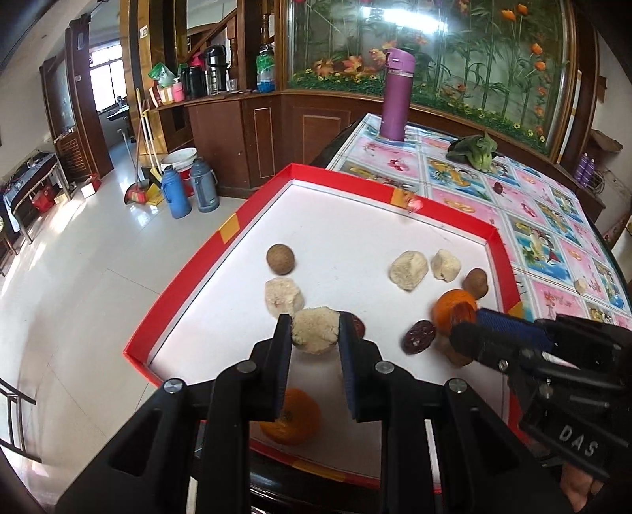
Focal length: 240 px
depth check: point (312, 252) beyond the red tray located at (357, 184)? Reply YES or NO.

NO.

Is point (428, 108) more distant from the camera than 50cm? Reply YES or NO.

YES.

Please tell me the depth of point (215, 176) as seen from the camera. Give it in cm.

145.3cm.

what is distance of point (242, 216) to the camera
Give it in cm.

21.3cm.

Please compute the straight-line distance between the red tray located at (357, 184) and point (323, 65). Give it in cm.

129.6cm.

Estimate depth: point (323, 65). Give it in cm.

105.7cm.

Is point (424, 284) nearer the camera than point (293, 449) is? Reply YES or NO.

NO.

How far off is point (428, 108) from point (242, 216)? Give it in cm.

134.0cm.

